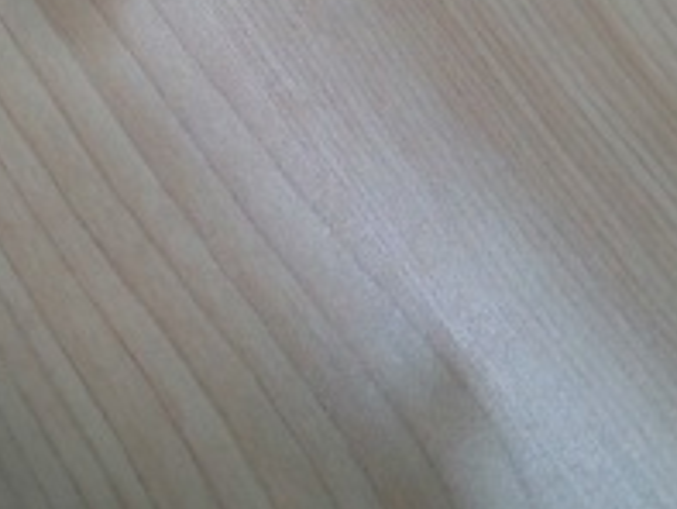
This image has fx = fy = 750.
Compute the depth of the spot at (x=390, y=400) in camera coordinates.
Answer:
0.149 meters.
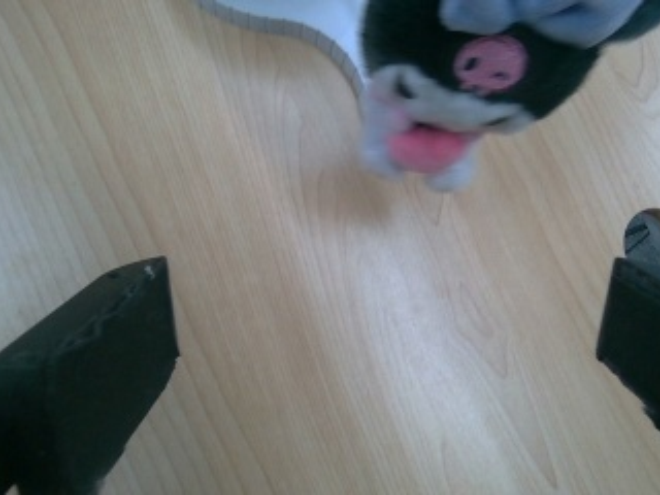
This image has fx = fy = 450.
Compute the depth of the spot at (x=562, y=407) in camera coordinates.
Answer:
0.263 meters.
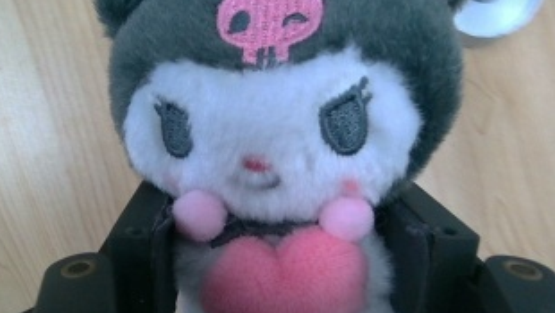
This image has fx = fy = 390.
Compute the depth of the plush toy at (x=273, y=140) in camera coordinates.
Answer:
0.069 meters.
